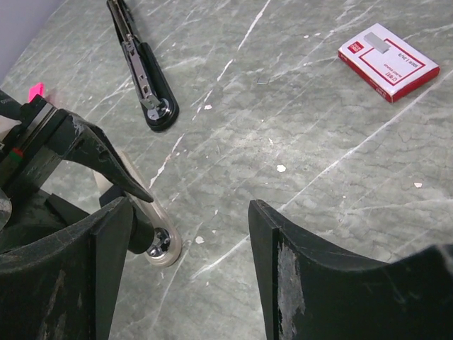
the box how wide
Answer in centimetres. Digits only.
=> 4.3
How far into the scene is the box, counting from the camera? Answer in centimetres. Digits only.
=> 24.2
